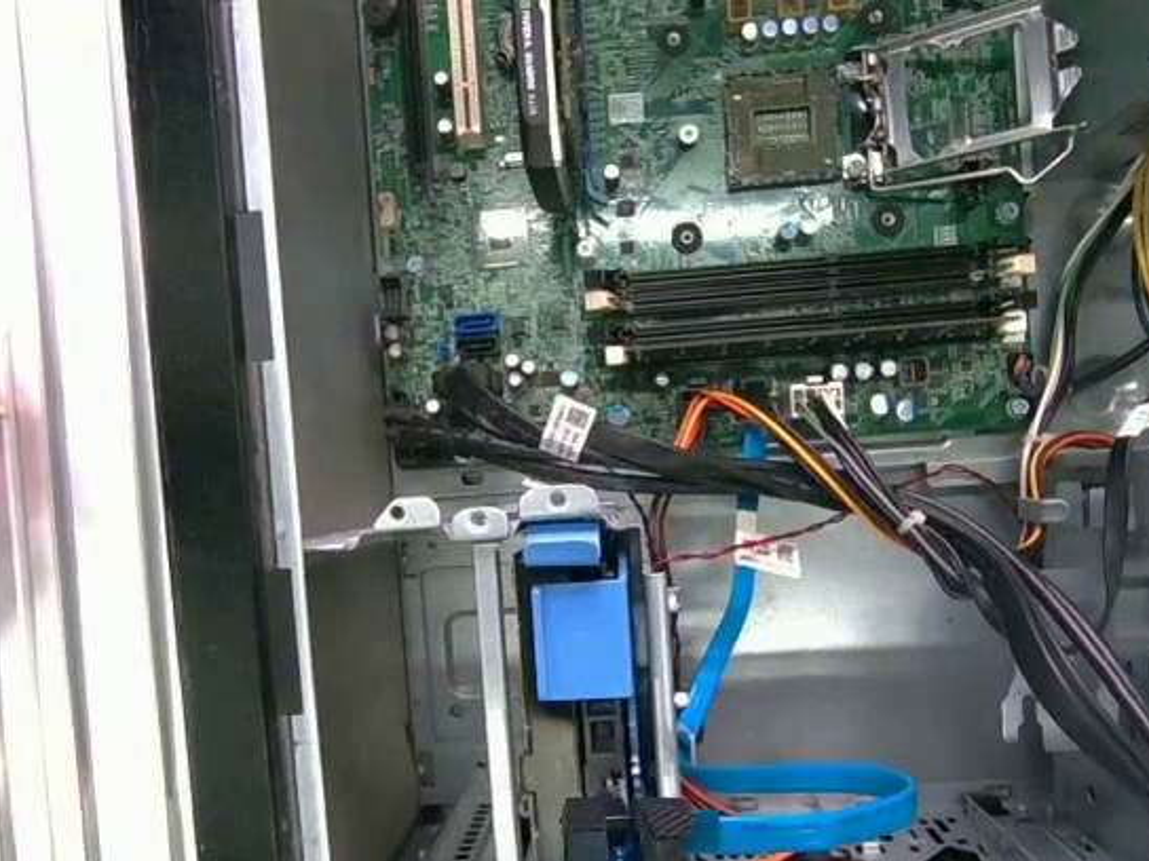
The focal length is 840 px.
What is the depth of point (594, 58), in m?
0.318
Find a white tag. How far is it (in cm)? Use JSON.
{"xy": [569, 423], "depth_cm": 25.3}
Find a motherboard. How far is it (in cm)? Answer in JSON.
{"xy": [645, 201], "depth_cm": 31.9}
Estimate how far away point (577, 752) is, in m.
0.192
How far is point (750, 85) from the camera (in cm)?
31.1
